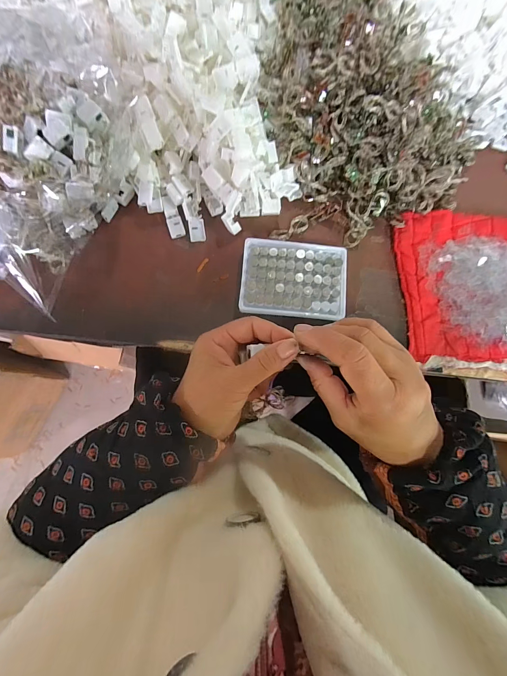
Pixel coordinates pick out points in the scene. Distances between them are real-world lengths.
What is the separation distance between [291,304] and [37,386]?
33.68 inches

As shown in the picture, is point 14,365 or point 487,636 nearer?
point 487,636

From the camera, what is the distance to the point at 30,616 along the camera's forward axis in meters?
0.16

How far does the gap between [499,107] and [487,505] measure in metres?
0.54

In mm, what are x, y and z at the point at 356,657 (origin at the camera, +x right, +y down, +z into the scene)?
(42, 130, 125)

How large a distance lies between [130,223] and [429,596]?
46.3 centimetres

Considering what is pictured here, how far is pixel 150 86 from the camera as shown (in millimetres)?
369

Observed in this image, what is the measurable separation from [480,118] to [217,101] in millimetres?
389

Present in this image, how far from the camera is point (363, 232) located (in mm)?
404

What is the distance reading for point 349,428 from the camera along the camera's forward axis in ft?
0.75

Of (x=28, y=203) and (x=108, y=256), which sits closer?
(x=28, y=203)

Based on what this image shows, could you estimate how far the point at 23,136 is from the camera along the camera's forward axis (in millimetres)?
333

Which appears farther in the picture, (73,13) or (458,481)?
(73,13)

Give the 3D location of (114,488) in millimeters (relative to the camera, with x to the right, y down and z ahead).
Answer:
(-108, 117, 238)

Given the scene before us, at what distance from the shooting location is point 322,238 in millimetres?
413

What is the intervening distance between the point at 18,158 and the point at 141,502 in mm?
379

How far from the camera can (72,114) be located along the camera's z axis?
34.8 centimetres

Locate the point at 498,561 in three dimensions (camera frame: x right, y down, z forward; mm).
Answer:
(196, 178, 244)

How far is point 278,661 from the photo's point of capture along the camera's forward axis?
15.5cm

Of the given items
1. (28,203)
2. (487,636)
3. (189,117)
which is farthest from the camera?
(189,117)

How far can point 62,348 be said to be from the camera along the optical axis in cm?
81.9

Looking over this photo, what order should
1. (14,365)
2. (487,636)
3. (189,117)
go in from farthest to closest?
1. (14,365)
2. (189,117)
3. (487,636)

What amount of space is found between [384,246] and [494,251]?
0.460 ft
